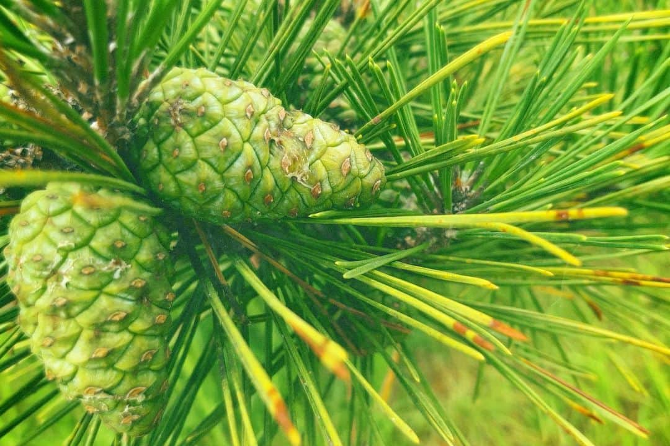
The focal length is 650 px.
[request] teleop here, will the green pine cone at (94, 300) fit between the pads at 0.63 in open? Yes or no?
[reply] no
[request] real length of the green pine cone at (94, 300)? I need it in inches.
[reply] 2.3 in
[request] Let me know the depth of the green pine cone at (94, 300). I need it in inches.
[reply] 5.6 in
